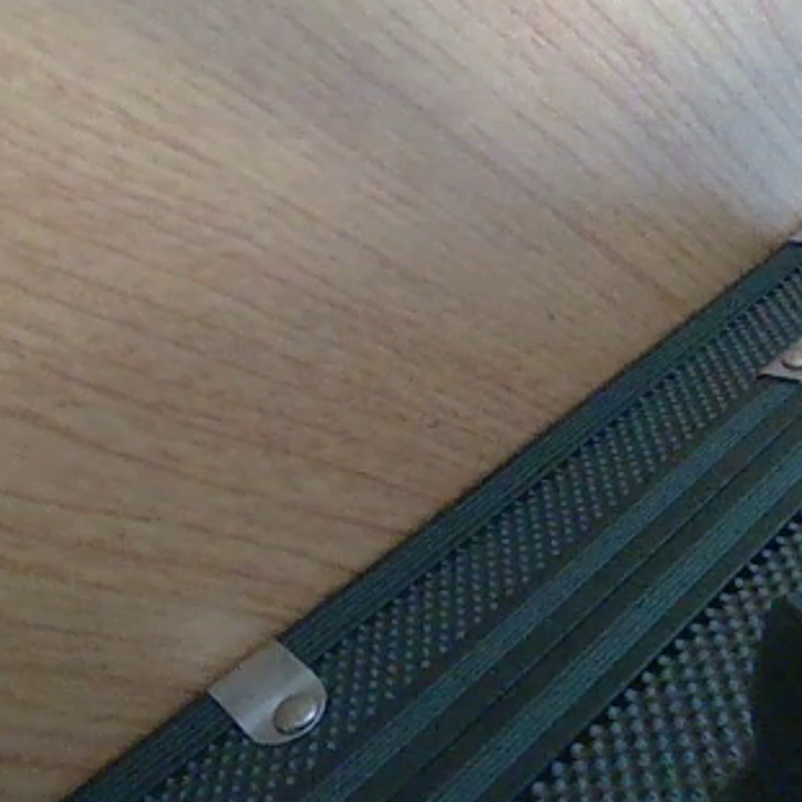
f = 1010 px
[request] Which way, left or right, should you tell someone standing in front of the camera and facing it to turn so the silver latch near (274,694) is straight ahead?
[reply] right
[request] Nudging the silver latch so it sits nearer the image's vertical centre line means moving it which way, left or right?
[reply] right
